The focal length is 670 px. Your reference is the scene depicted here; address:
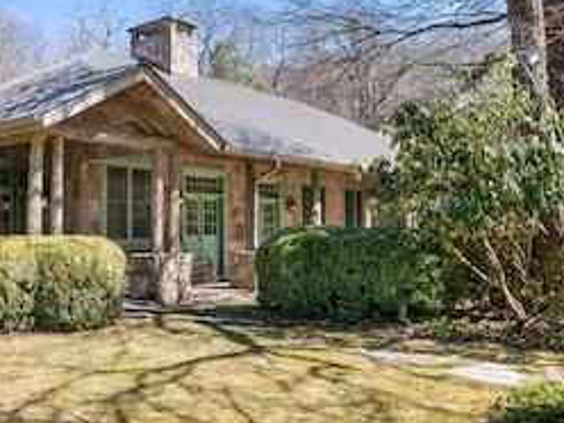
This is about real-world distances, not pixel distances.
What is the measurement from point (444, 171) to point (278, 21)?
10.2 ft

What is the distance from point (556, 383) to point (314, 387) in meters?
2.05

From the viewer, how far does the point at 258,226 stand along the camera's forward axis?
57.8 ft

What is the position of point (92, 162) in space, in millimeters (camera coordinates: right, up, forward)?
(-3891, 1011, 13384)

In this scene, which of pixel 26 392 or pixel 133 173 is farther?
pixel 133 173

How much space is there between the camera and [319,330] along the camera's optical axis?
9512mm

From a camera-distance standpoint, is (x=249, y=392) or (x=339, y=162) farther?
(x=339, y=162)

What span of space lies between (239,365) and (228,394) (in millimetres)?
1103

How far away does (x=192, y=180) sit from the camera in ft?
51.3

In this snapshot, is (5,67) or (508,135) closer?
(508,135)

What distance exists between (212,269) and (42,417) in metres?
10.9

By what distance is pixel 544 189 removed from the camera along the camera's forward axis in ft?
28.5

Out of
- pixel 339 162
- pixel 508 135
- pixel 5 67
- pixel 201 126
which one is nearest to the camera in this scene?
pixel 508 135

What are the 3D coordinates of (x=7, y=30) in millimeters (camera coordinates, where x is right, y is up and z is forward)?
(-13795, 9253, 31979)

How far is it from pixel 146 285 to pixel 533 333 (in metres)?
5.87

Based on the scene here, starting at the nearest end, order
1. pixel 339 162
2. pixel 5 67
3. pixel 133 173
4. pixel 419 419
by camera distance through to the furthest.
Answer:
pixel 419 419 → pixel 133 173 → pixel 339 162 → pixel 5 67

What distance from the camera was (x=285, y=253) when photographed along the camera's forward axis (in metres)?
10.5

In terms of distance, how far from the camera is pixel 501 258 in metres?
9.85

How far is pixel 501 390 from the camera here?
21.7ft

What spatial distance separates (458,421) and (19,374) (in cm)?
387

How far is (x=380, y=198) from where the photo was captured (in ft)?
32.9

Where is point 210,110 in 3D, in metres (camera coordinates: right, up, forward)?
(-1.83, 2.50, 16.72)

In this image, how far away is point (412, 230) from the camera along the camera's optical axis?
32.8ft
